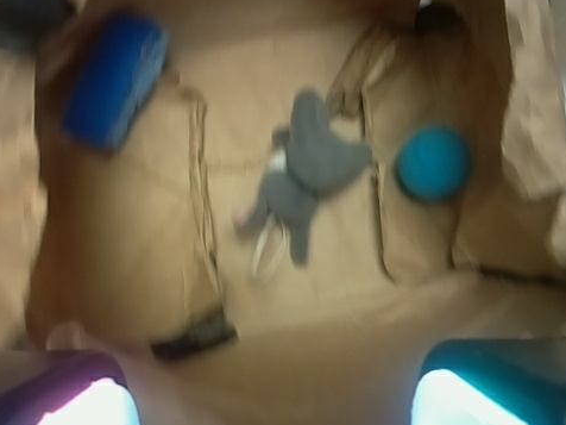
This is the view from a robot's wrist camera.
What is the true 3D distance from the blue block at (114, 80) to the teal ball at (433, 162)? 0.177 meters
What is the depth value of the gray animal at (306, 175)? 0.207 meters
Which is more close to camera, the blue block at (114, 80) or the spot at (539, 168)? The spot at (539, 168)
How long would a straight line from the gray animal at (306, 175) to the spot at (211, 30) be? 0.107 meters
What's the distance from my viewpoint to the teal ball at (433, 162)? 0.223 meters
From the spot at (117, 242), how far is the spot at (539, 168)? 0.210 meters
